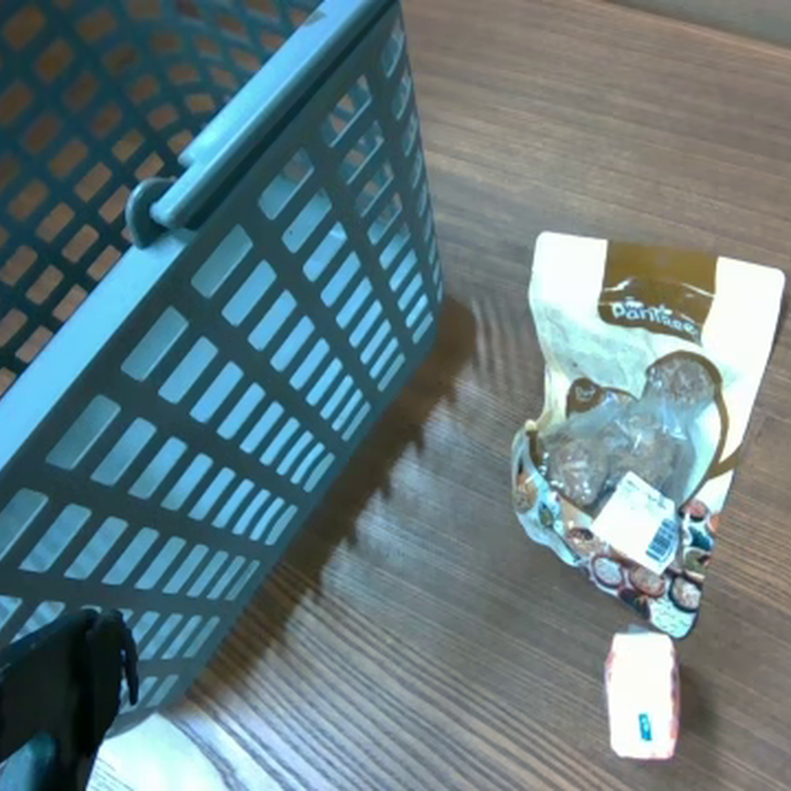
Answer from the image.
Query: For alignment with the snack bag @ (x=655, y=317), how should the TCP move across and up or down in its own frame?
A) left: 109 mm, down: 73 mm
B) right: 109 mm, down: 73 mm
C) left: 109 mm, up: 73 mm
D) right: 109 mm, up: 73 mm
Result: B) right: 109 mm, down: 73 mm
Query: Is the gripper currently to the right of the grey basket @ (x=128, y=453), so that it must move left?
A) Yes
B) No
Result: A) Yes
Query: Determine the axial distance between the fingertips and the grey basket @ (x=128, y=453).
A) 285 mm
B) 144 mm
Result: B) 144 mm
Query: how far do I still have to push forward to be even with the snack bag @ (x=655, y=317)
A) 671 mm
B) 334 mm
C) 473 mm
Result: B) 334 mm
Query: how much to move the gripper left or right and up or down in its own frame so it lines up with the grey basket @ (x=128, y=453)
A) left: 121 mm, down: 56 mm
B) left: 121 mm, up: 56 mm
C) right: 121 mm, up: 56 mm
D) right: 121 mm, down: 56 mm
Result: A) left: 121 mm, down: 56 mm
